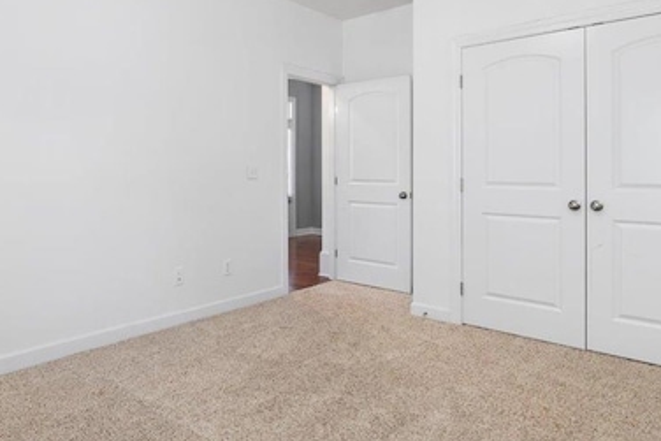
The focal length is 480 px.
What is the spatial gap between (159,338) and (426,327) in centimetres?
193

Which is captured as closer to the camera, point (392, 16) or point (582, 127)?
point (582, 127)

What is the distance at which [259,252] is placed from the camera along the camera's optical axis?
4.23m

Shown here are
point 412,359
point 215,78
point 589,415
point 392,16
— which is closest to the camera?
point 589,415

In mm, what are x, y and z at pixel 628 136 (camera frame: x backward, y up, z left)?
(-3261, 531, -1751)

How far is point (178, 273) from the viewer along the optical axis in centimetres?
352

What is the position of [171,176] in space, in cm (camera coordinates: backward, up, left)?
(-341, 33, 119)

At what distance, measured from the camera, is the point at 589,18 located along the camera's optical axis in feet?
10.7

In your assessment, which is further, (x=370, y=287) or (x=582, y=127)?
(x=370, y=287)

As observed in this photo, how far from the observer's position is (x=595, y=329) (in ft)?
11.3

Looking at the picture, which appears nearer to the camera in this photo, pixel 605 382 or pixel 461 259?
pixel 605 382

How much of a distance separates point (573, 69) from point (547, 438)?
226cm

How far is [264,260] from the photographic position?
4.29m

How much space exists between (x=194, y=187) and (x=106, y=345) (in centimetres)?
130

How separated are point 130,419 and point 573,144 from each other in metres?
3.10

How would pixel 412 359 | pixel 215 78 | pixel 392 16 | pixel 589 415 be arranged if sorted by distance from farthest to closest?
pixel 392 16 > pixel 215 78 > pixel 412 359 > pixel 589 415

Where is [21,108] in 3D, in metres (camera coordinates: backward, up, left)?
(-2.48, 0.65, 1.79)

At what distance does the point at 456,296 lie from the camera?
3.90 meters

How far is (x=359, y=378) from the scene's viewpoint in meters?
2.80

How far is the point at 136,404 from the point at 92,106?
5.99 feet

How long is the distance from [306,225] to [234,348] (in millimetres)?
5630

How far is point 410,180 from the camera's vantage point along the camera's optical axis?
4.65 meters

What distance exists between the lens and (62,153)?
270 cm
